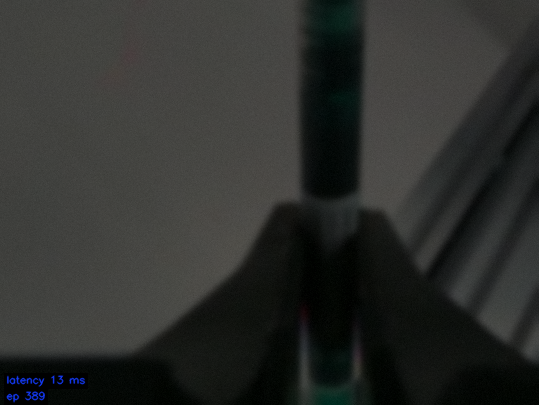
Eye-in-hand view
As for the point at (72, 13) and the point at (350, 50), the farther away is the point at (72, 13).
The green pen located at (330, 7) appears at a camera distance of 10 centimeters.
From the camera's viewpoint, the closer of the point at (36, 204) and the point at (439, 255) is the point at (36, 204).
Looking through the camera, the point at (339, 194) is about 12 centimeters away.
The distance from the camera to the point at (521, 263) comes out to 40 centimeters.
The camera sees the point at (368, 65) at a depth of 40 centimeters.
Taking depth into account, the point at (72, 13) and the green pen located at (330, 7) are 24 centimeters apart.
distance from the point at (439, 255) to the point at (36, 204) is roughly 20 centimeters
